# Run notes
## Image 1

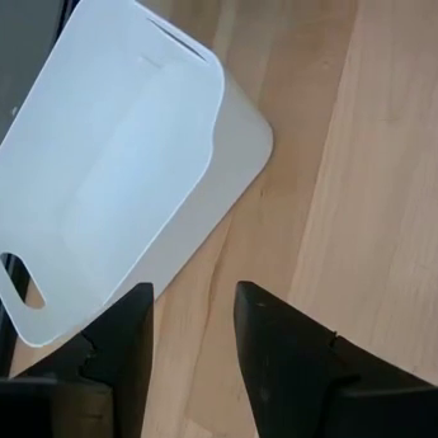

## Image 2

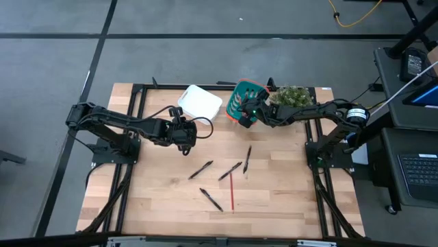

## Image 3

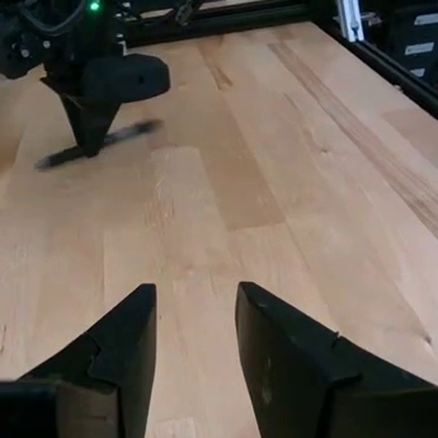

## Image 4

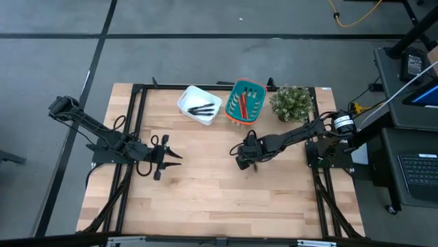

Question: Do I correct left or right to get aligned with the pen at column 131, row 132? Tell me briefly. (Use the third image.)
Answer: Left!

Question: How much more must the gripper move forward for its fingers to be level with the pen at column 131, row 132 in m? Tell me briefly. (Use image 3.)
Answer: About 0.358m.

